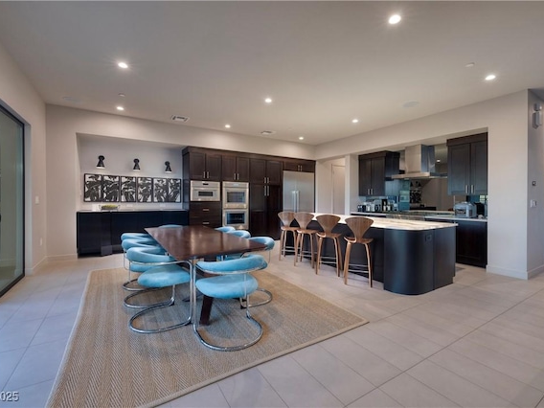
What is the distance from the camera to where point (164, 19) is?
7.93 ft

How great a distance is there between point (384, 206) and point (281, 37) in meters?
5.40

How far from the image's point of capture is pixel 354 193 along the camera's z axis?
7.07 m

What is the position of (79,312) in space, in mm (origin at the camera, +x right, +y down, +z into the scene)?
(-1950, 1105, 2638)

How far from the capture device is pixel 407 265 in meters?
3.23

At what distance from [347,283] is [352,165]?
4.16 meters

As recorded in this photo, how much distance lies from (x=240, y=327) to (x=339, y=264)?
2223 millimetres

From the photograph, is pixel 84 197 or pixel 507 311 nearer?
pixel 507 311

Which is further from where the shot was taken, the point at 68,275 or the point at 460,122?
the point at 460,122

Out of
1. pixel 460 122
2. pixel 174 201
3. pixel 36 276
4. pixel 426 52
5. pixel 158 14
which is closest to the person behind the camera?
pixel 158 14

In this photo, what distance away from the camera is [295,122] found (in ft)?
18.3

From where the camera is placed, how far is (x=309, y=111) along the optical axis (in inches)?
194

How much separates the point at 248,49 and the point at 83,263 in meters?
4.44

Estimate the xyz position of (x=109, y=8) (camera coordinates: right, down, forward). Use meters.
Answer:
(-1.41, -1.71, 2.26)

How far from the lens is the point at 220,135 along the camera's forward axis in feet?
20.8

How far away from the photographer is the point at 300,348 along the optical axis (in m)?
2.05

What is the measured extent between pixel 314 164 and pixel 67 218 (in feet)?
20.2

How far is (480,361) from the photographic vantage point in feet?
6.26

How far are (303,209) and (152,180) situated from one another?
4054 mm

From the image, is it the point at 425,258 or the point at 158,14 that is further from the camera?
the point at 425,258

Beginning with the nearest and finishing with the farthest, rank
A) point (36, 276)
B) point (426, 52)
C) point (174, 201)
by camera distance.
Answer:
point (426, 52)
point (36, 276)
point (174, 201)

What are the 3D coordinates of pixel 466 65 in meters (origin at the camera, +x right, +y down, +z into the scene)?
(2.37, -1.68, 3.18)

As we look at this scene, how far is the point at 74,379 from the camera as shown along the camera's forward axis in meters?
1.67
